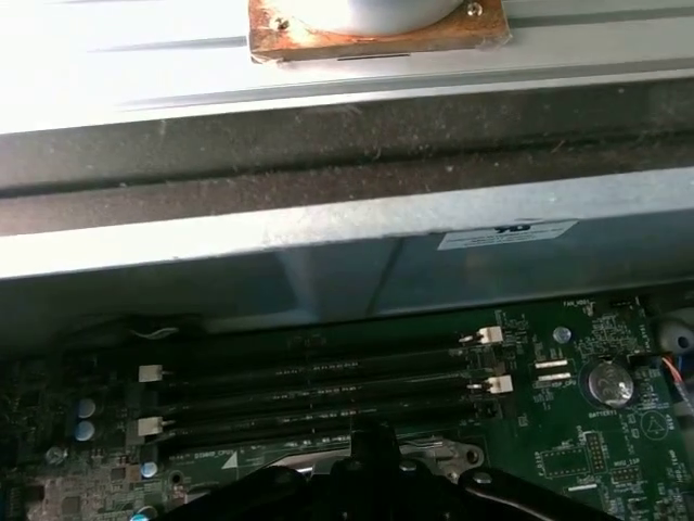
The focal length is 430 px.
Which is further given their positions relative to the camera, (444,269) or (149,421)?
(149,421)

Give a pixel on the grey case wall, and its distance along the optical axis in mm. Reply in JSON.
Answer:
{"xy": [326, 240], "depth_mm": 52}

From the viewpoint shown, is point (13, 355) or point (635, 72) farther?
point (635, 72)

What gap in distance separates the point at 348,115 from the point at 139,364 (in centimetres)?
17.7

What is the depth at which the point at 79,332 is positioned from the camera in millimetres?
163

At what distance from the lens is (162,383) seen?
0.178m

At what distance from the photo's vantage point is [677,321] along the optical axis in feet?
0.646

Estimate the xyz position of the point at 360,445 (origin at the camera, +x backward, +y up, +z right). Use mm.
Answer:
(-124, -52, 4)

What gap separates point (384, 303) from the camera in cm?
17.0

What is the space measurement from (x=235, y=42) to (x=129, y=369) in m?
0.197

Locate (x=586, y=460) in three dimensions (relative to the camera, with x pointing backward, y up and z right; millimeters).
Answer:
(-186, -85, 105)

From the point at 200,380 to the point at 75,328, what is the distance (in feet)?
0.183

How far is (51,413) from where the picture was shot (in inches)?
7.25

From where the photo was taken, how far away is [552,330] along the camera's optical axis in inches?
7.89

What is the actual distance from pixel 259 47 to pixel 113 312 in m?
0.182

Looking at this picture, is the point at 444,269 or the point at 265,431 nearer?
the point at 444,269

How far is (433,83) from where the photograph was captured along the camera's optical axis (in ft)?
0.842

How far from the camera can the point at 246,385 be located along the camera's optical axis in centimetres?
18.9
